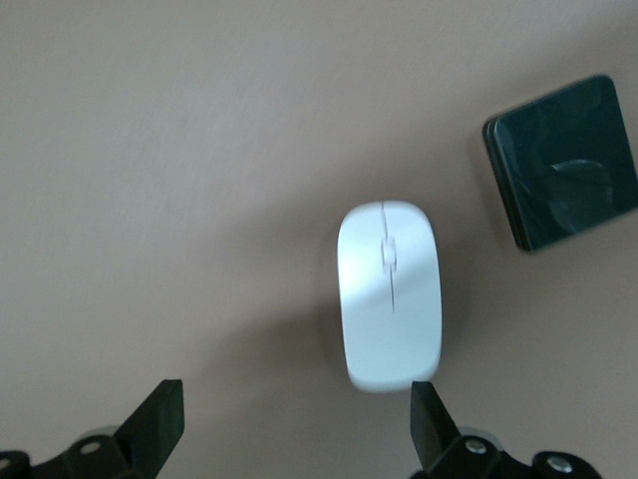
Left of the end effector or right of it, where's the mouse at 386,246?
right
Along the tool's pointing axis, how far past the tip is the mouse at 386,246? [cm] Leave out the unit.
4.4
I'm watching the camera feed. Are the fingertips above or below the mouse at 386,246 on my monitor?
below
